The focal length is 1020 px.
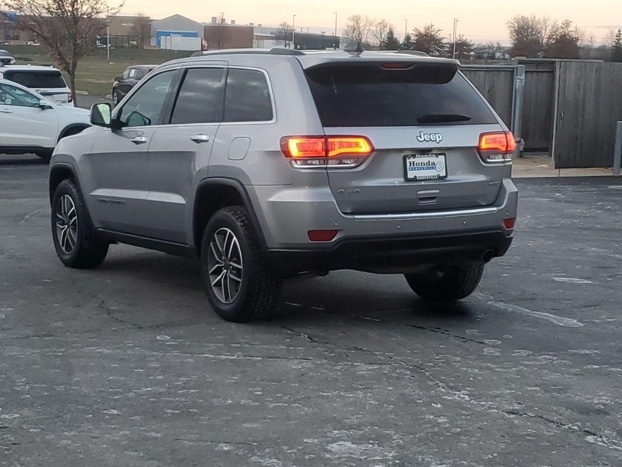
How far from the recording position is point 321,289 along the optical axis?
26.8 ft

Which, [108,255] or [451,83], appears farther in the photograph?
[108,255]

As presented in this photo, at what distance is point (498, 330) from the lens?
673cm

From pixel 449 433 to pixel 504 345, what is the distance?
1.73 metres

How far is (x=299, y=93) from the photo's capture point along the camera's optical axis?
6434mm

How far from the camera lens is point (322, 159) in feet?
20.4

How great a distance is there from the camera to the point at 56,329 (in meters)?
6.65

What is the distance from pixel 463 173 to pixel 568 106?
1275 cm

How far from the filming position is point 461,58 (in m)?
57.8

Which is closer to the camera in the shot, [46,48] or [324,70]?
[324,70]

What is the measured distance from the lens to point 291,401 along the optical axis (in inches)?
203

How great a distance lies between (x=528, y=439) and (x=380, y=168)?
222cm

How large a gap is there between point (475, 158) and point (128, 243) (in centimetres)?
298

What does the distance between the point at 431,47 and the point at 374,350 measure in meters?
39.5

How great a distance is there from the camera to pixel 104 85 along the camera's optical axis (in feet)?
186

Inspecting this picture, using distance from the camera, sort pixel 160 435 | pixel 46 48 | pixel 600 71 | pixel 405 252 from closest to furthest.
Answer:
1. pixel 160 435
2. pixel 405 252
3. pixel 600 71
4. pixel 46 48

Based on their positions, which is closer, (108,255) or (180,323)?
(180,323)

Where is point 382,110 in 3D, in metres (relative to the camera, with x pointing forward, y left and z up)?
(6.48, -0.45, 0.78)

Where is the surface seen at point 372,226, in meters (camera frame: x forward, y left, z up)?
(6.29, -0.38, 0.04)

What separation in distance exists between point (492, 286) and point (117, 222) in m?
3.06

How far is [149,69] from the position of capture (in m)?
38.7

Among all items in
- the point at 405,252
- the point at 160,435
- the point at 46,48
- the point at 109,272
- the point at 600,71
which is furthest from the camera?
the point at 46,48

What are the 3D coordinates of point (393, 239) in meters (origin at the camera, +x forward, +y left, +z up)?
(6.34, -0.51, -0.04)
